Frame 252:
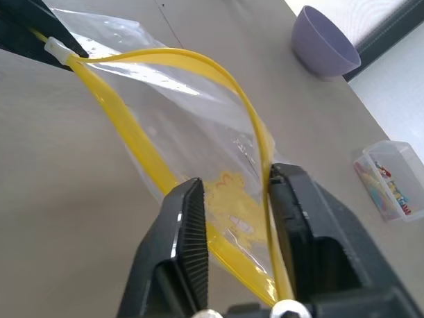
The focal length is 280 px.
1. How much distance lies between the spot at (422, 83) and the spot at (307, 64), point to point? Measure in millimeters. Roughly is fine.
369
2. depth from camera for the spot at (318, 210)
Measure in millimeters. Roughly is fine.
65
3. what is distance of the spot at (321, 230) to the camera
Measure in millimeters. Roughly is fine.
61
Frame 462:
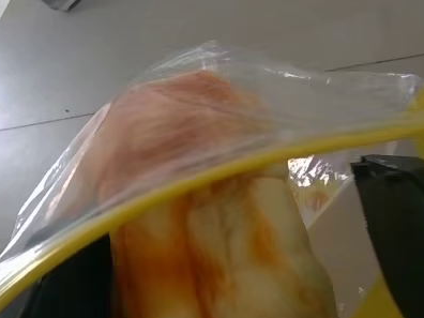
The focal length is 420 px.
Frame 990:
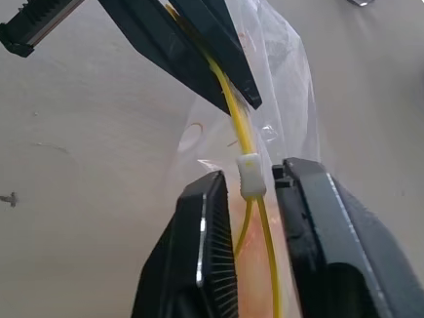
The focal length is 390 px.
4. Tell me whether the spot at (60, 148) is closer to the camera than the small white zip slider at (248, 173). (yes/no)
No
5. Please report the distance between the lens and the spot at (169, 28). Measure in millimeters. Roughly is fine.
131
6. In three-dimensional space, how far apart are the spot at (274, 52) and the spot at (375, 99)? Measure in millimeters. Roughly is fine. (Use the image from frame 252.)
435
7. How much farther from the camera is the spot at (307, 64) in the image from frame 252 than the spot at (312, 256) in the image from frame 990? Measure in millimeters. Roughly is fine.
406
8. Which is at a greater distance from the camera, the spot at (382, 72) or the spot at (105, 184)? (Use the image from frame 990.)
spot at (382, 72)
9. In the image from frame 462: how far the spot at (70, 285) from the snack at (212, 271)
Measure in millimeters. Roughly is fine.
24
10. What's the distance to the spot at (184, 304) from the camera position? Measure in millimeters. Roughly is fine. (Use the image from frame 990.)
65
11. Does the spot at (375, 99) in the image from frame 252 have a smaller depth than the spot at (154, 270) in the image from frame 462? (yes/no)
No
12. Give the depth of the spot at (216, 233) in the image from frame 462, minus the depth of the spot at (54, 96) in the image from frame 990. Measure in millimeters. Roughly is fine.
-118
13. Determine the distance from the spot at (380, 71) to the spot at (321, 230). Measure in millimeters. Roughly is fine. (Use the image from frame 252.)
779
